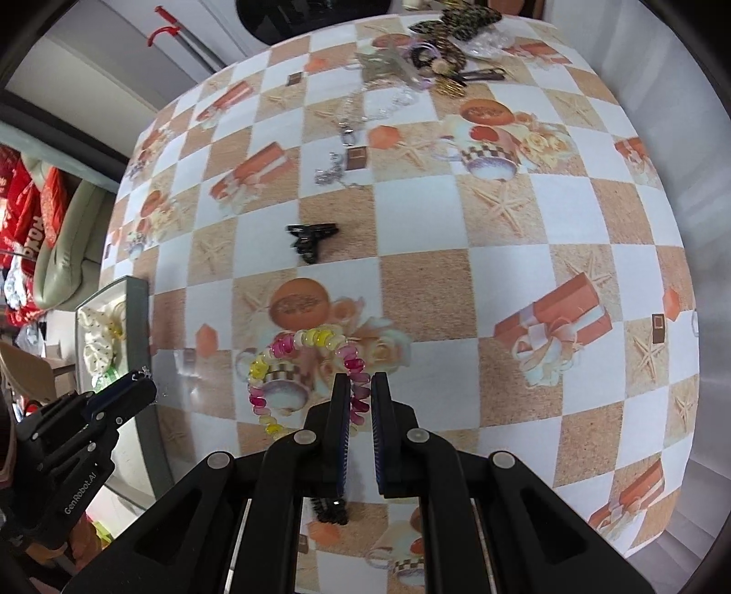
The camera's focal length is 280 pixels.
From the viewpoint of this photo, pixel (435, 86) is 20.6 centimetres away.
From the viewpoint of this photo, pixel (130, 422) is 25.4 centimetres away.
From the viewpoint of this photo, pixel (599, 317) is 15.5 centimetres away.
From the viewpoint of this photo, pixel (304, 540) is 18.9 centimetres away.
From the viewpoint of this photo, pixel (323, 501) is 18.3 centimetres away.
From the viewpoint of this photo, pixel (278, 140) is 24.3 centimetres away.
